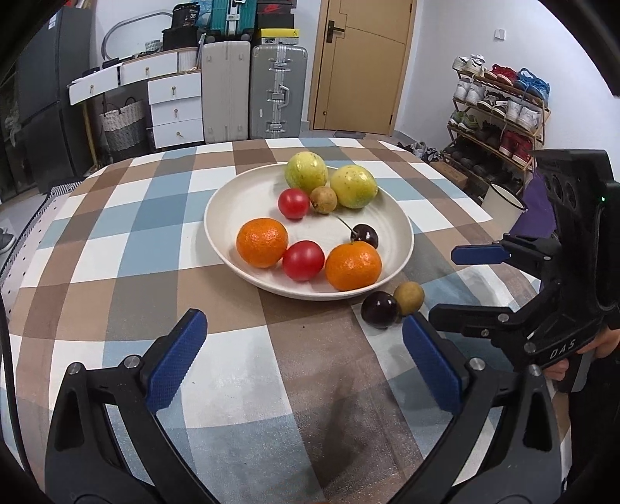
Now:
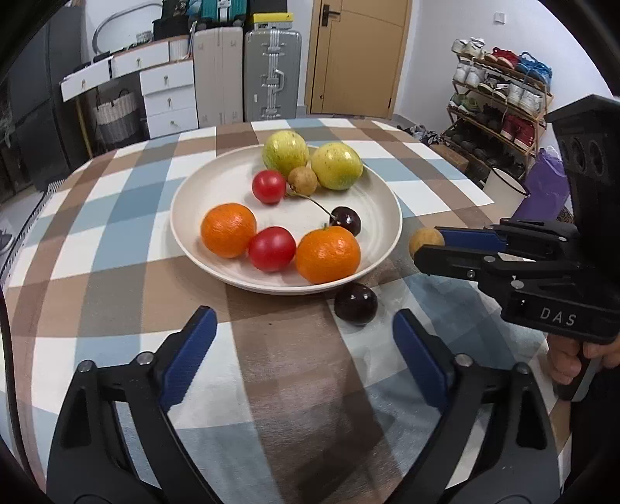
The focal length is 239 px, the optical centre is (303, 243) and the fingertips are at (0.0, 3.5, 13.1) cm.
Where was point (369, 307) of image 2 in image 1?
[392, 312]
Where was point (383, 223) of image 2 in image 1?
[396, 239]
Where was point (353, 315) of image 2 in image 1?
[378, 319]
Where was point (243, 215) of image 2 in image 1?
[279, 229]
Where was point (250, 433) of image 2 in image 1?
[289, 425]
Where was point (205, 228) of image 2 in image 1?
[243, 240]
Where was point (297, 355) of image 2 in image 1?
[328, 354]
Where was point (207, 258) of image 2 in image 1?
[241, 267]
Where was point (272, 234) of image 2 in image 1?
[305, 247]
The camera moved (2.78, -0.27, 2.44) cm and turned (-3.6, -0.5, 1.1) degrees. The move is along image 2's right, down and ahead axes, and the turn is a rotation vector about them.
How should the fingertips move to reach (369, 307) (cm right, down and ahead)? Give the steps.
In image 1: (392, 312)
Lens distortion: too large to triangulate
Estimated depth ≈ 16.0 cm
Right of the camera ≈ 4.7 cm
Down from the camera ≈ 4.6 cm
From the fingertips = (right, down, depth) − fingertips = (4.7, 4.6, 16.0) − (0.0, 3.5, 13.1) = (4.7, 1.1, 2.9) cm
Is that point where the fingertips would close? no
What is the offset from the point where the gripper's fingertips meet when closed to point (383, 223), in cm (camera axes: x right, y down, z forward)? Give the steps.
In image 1: (396, 239)
Lens distortion: too large to triangulate
Estimated depth ≈ 24.1 cm
Right of the camera ≈ 8.4 cm
Down from the camera ≈ -2.1 cm
From the fingertips = (right, down, depth) − fingertips = (8.4, -2.1, 24.1) − (0.0, 3.5, 13.1) = (8.4, -5.6, 11.0) cm
Is that point where the fingertips would close? no
